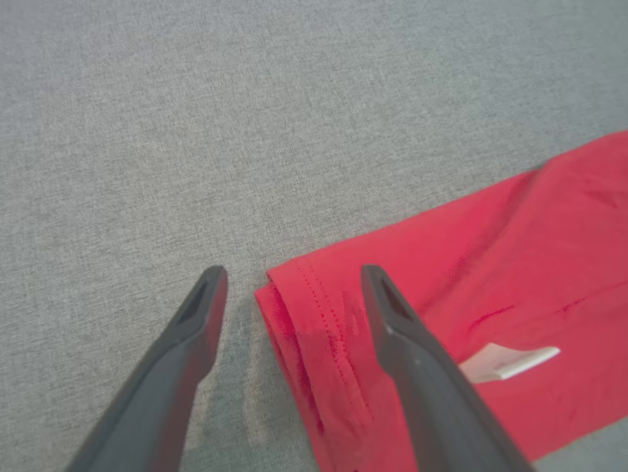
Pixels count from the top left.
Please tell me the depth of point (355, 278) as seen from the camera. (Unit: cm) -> 15.4 centimetres
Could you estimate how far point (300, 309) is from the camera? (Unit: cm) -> 14.5 centimetres
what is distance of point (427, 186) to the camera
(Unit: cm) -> 18.3 centimetres
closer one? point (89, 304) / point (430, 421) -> point (430, 421)
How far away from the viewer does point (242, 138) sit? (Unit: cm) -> 17.9 centimetres
